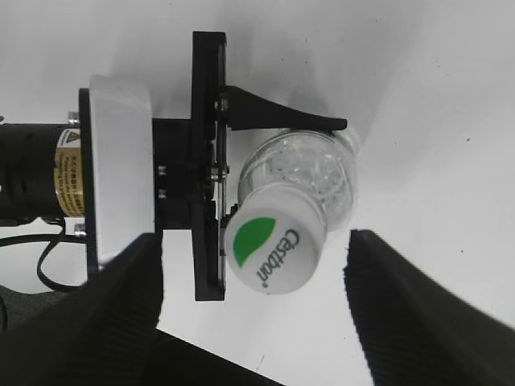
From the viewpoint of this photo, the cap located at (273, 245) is 127mm away.
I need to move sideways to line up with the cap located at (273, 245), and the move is 6mm right.
